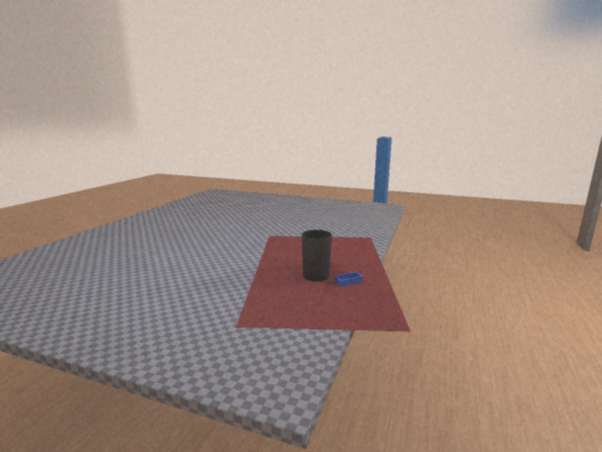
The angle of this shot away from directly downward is 73°.
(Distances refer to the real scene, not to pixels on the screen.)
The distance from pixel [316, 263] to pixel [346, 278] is 107mm.
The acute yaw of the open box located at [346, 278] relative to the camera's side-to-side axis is 22°.
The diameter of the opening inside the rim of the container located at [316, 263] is 85mm.
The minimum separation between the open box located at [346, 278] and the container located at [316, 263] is 24mm.
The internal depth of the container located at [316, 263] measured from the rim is 131mm.
